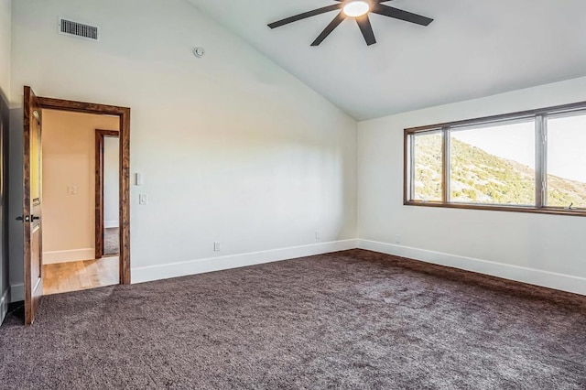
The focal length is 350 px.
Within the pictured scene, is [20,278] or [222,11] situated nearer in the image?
[20,278]

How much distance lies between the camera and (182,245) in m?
4.57

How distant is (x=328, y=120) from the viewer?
6.07m

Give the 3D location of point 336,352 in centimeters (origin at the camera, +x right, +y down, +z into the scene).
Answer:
(31, 112, 246)

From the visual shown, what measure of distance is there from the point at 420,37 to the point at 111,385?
4304mm

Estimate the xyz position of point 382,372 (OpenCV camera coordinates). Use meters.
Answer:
(0.57, 1.13, 2.21)

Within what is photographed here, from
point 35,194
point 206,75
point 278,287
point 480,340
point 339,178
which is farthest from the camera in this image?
point 339,178

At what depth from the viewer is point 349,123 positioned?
6.36m

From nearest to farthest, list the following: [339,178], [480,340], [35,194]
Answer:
[480,340] < [35,194] < [339,178]

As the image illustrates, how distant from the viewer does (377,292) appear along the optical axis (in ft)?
12.7

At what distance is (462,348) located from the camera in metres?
2.54

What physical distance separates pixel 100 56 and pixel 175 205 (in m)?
1.94

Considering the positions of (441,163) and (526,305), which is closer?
(526,305)

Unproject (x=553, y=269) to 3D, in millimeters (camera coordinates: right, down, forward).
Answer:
(3044, 872, 4039)

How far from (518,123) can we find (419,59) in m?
1.51

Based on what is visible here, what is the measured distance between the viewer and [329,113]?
6082 millimetres

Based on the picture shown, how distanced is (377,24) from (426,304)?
10.2ft

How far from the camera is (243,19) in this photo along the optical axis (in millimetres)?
4590

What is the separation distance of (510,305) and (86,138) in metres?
6.10

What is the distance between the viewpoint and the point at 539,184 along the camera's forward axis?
13.7 feet

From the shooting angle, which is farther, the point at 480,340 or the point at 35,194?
the point at 35,194

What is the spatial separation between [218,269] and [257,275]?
0.62 meters

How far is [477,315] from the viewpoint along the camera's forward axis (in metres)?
3.19
